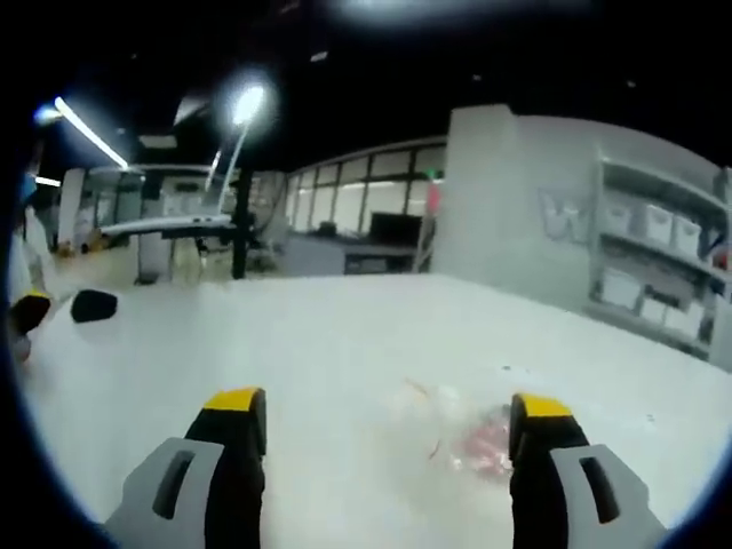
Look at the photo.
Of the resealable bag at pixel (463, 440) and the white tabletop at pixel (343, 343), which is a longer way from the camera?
The white tabletop is more distant.
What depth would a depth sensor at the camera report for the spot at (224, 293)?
It's about 38.0 centimetres away.
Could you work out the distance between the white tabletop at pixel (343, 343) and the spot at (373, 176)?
Close to 418.3 centimetres.
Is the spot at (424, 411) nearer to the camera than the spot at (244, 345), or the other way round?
The spot at (424, 411) is nearer the lens.
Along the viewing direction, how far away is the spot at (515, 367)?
It's about 27.7 centimetres away.
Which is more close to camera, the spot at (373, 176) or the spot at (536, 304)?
The spot at (536, 304).
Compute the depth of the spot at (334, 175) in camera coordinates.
The depth is 447.8 centimetres.
